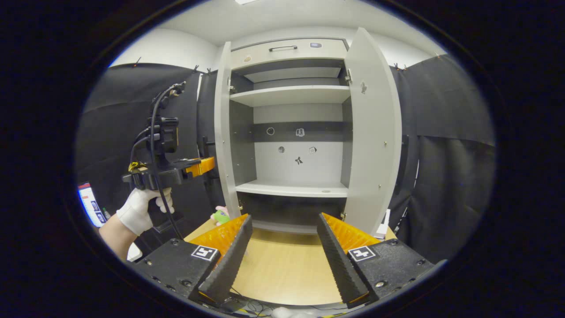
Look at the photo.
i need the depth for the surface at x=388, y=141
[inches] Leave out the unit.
7.6
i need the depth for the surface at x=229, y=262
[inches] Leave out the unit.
2.6
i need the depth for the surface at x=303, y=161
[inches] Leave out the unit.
31.6
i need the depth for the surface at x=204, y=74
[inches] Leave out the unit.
36.2
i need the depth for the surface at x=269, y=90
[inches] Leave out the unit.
17.7
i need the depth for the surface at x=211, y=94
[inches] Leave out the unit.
38.3
